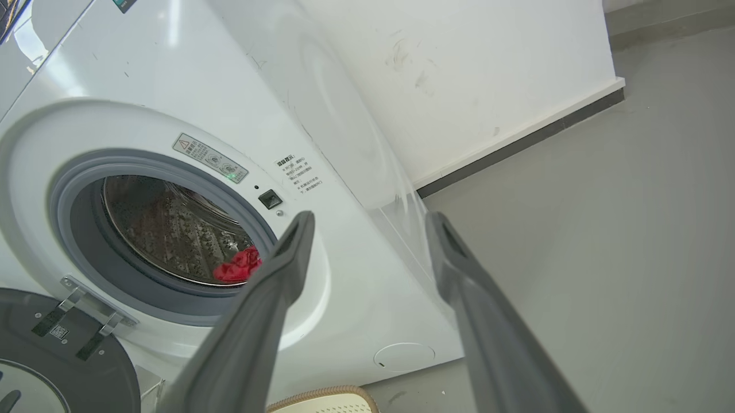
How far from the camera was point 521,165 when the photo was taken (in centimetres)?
86.0

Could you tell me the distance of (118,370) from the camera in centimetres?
46.7

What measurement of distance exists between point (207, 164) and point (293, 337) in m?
0.336

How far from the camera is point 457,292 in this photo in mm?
83

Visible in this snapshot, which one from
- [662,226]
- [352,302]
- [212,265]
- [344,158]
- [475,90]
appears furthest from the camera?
[475,90]

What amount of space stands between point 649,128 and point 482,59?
1.505 feet

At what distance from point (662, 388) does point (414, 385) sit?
0.388 m

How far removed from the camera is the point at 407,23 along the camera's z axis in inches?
28.56

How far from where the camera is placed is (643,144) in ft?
2.179

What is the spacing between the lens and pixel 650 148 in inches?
25.34

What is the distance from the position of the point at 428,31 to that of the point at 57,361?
3.287ft

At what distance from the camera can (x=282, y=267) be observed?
0.083 m

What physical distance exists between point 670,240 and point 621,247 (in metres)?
0.075

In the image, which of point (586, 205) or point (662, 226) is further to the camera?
point (586, 205)

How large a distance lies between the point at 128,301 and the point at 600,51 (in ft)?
4.013

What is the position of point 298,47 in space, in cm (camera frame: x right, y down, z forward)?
(-9.5, -22.1, 40.2)

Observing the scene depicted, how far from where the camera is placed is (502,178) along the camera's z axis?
0.865 meters

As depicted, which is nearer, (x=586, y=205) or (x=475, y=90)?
(x=586, y=205)

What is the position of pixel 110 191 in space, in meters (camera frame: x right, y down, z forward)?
(-0.432, -0.019, 0.469)

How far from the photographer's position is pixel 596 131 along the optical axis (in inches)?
30.76

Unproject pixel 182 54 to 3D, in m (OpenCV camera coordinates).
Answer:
(-0.162, -0.132, 0.247)

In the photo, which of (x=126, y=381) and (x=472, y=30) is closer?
(x=126, y=381)

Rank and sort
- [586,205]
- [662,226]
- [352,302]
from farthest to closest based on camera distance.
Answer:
[586,205] > [662,226] > [352,302]
